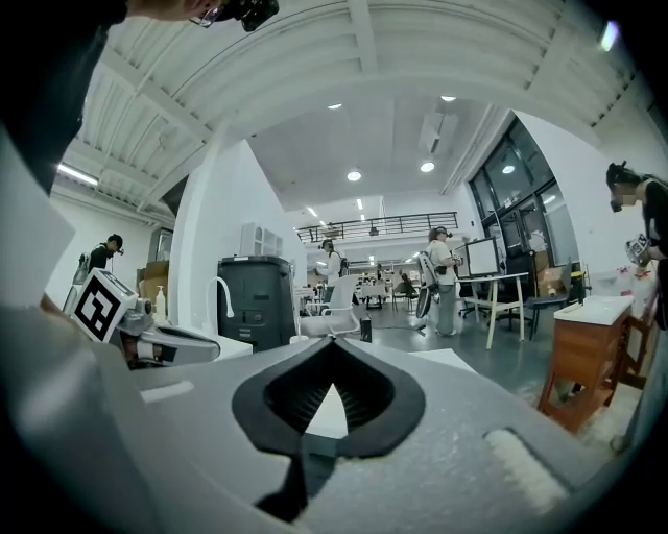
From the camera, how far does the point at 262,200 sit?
9.839 feet

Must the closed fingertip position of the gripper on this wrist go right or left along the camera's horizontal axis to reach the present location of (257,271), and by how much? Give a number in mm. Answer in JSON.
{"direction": "left", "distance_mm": 591}

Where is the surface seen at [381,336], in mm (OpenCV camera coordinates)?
(686, 1059, 2153)

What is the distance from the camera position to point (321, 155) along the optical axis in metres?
4.803

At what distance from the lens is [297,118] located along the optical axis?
3.480 metres

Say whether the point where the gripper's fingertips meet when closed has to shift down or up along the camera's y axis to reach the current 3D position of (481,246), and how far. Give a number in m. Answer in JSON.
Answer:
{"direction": "up", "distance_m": 0.267}

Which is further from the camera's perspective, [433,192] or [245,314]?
[433,192]

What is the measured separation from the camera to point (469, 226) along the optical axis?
15.228ft

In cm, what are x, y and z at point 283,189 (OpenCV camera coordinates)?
(-216.5, -317.0, 614.6)

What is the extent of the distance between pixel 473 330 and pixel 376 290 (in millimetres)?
3045

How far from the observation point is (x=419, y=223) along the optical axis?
18.614 feet

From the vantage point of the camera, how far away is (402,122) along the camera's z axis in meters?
3.502

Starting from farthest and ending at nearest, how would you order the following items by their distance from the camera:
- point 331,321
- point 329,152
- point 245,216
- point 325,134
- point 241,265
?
point 329,152 > point 325,134 > point 245,216 > point 331,321 > point 241,265

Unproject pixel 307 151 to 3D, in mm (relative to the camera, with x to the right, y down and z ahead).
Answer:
(-914, -3772, 4609)

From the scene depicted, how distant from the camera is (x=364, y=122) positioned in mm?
3638

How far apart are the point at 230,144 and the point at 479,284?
11.724ft

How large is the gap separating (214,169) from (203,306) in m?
1.116

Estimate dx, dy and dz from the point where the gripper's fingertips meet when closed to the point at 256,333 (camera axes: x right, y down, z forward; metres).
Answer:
(-0.584, 0.468, 0.961)

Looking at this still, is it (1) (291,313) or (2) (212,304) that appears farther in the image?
(1) (291,313)

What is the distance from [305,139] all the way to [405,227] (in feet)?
15.478

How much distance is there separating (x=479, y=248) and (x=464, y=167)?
4.723m

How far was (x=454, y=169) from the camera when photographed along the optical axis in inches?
166.02

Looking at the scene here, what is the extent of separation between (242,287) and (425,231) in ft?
20.357

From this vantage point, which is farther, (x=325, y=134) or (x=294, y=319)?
(x=325, y=134)

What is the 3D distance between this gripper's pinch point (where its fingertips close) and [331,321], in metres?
1.245

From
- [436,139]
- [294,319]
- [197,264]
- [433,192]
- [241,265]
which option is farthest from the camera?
[433,192]

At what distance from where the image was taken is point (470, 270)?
1.628 m
